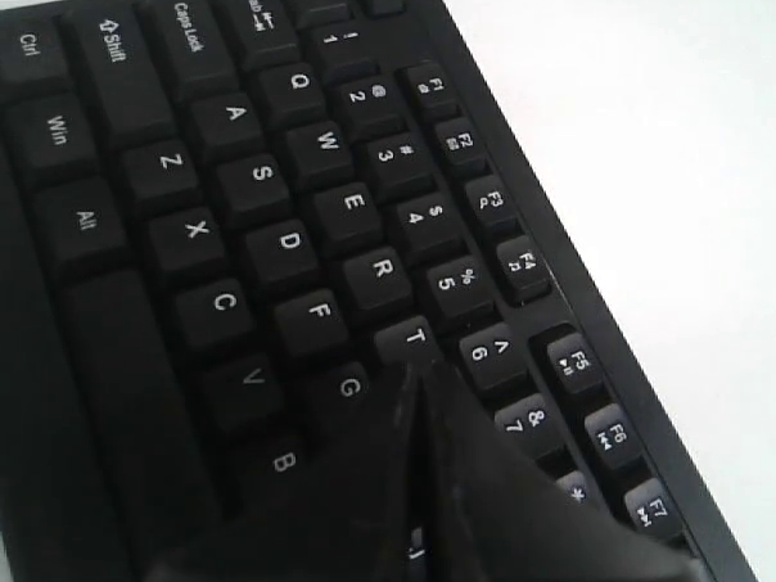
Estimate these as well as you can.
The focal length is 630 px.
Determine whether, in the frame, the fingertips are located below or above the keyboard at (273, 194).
below

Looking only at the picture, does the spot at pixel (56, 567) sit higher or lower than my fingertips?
lower

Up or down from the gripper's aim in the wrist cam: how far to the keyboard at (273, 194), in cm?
up: 3.5

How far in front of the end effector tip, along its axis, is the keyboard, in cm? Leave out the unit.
5.2

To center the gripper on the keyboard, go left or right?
left

